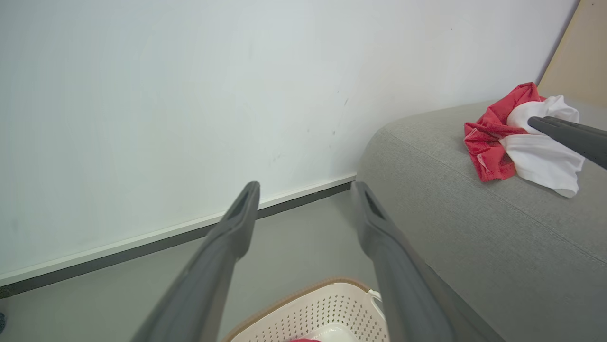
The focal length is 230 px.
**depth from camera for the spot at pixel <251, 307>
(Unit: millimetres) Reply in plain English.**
The depth of the spot at pixel <251, 307> is 506 millimetres.

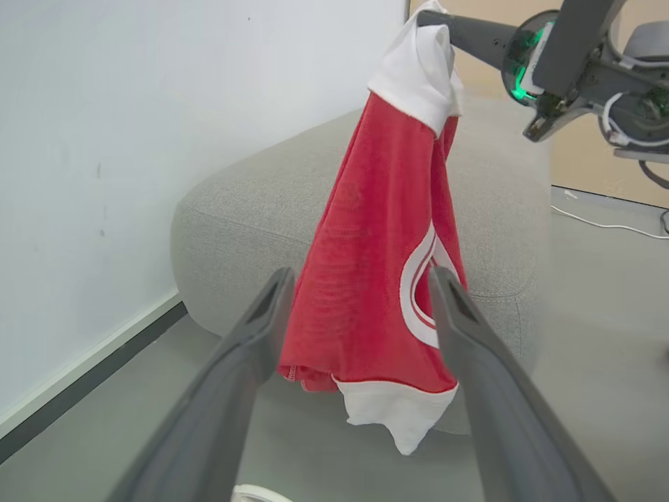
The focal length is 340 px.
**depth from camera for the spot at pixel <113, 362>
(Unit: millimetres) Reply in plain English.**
The depth of the spot at pixel <113, 362> is 604 millimetres.

